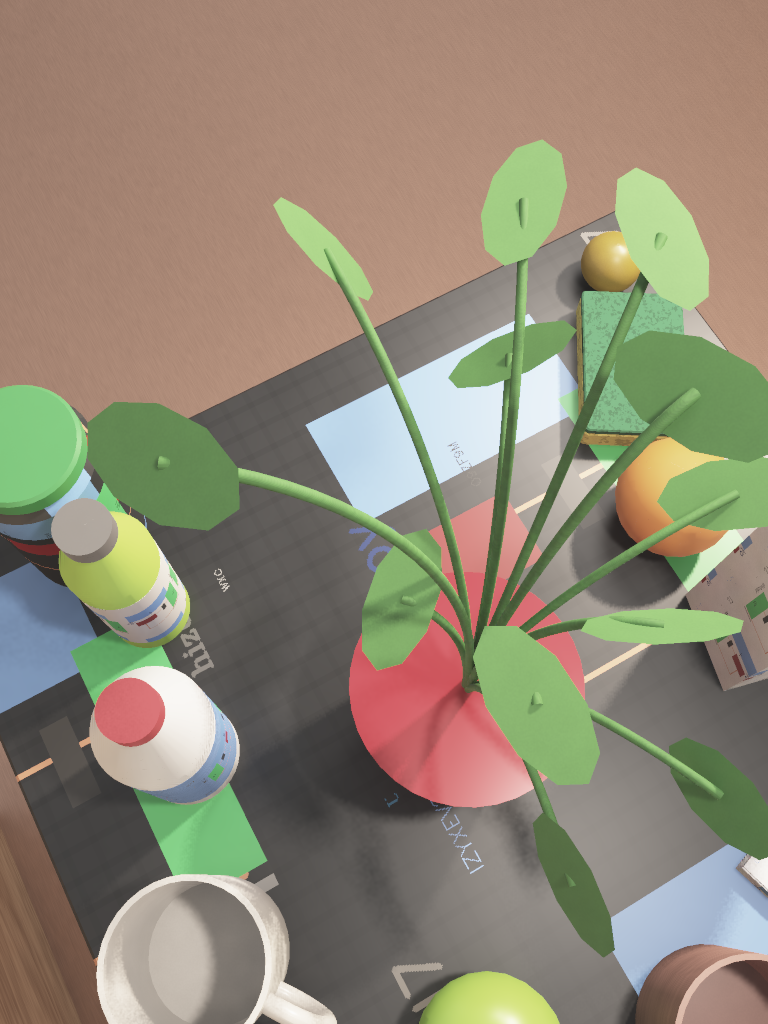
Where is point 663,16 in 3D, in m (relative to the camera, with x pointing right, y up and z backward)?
(0.521, 0.923, -1.902)

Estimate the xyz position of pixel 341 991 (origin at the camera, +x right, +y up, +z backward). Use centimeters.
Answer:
(-2.4, -27.3, -58.1)

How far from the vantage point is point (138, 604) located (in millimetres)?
563

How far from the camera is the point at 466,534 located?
26.58 inches

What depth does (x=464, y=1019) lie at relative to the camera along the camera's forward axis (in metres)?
0.516

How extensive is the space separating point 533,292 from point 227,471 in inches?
20.43

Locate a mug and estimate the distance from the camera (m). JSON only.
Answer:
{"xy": [200, 957], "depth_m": 0.583}

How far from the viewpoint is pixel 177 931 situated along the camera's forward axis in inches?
23.13

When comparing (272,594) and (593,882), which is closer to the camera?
(593,882)

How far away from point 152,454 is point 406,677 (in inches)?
11.19

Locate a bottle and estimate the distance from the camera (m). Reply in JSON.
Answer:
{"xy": [119, 573], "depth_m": 0.530}

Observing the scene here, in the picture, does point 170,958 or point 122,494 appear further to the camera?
point 170,958

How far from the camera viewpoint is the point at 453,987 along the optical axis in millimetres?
538

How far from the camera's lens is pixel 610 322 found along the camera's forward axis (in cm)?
70.2

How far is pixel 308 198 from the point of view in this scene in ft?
5.769

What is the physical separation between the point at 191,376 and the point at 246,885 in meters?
1.185

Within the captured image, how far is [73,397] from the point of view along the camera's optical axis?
1.627 metres

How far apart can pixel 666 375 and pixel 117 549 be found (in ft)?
1.048

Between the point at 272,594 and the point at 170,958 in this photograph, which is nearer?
the point at 170,958
